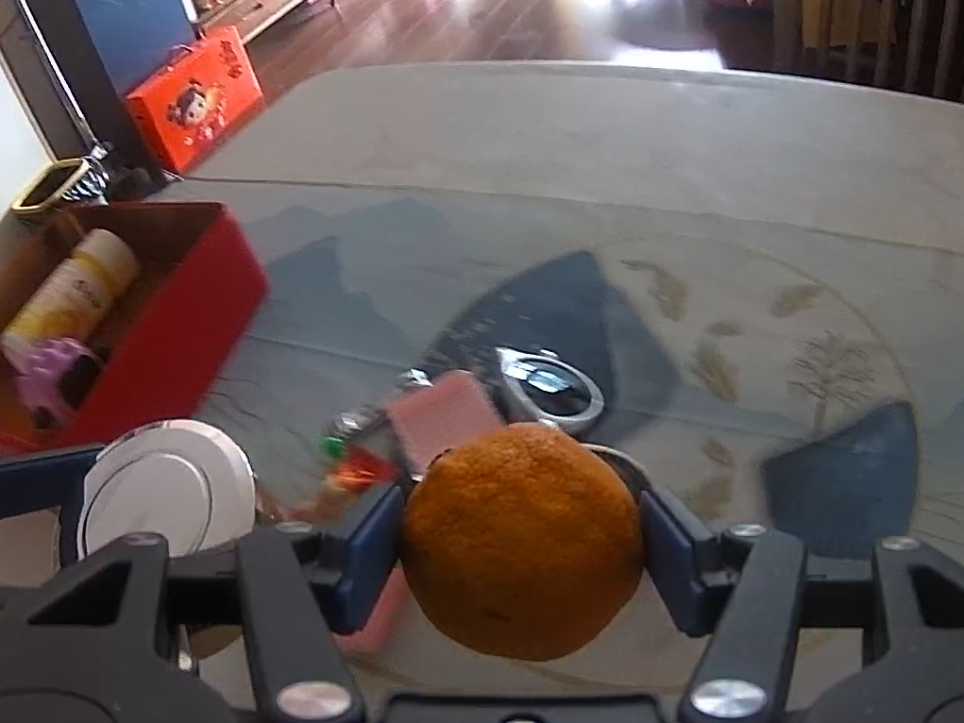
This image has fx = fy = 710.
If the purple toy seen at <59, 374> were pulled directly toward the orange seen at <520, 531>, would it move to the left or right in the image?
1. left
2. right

2

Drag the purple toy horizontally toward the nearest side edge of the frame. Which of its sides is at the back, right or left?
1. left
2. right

2

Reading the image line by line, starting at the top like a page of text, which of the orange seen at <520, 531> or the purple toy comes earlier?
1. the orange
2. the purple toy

2

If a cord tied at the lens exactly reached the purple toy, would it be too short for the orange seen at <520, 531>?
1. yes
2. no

2

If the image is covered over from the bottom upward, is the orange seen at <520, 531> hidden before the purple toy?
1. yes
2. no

1

